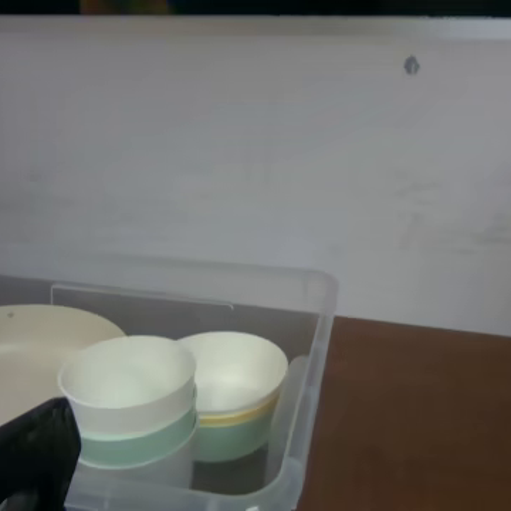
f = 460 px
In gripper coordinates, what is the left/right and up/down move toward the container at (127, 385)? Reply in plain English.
The sideways and vertical offset from the gripper's axis to the container at (127, 385) is 105 millimetres to the left and 118 millimetres down.
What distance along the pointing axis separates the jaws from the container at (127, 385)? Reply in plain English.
The approach depth from the fingertips to the container at (127, 385) is about 148 millimetres.
